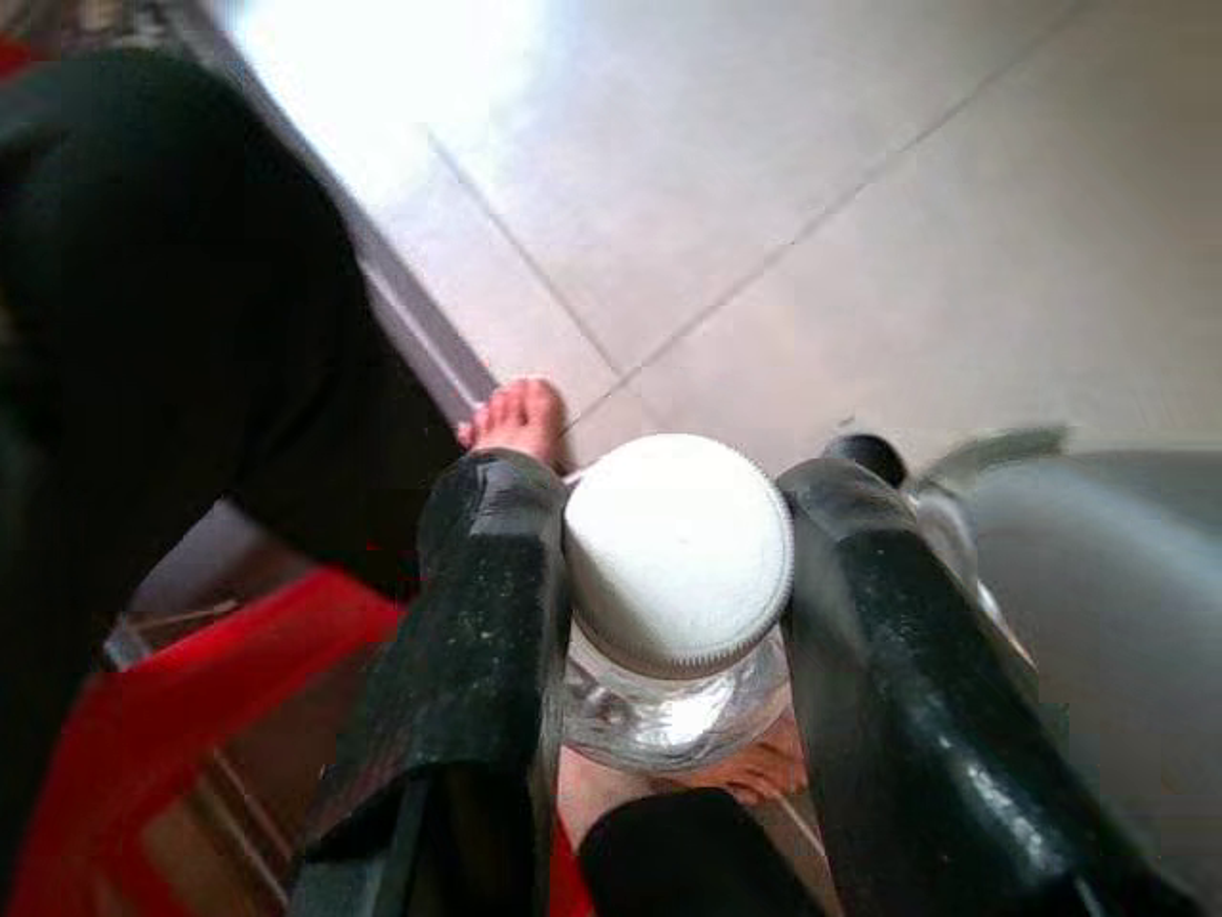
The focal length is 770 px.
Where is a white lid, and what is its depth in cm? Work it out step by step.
Location: (676, 526)
Endpoints: (678, 434), (678, 677)
Span in pixels = 677 − 434 = 243 px
Physical span ≈ 2.9 cm
Depth = focal length × physical span ÷ span in pixels = 770 × 2.9 ÷ 243 = 9.2 cm
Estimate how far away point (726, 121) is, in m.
0.64
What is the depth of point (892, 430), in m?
0.62
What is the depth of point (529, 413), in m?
0.69
